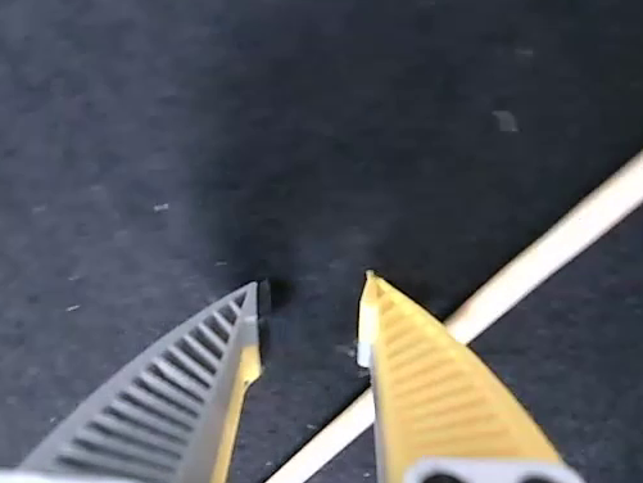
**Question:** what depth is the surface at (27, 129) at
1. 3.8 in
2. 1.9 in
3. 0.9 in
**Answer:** 1. 3.8 in

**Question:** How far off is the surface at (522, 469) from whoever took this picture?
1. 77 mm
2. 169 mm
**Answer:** 1. 77 mm

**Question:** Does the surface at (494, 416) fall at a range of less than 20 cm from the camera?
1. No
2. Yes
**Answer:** 2. Yes

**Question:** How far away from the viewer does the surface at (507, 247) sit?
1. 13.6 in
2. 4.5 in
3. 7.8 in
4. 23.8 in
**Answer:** 2. 4.5 in

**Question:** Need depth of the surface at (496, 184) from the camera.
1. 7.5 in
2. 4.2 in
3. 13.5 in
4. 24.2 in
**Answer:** 2. 4.2 in

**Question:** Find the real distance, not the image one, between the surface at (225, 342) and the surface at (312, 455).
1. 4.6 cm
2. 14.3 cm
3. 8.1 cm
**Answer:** 1. 4.6 cm

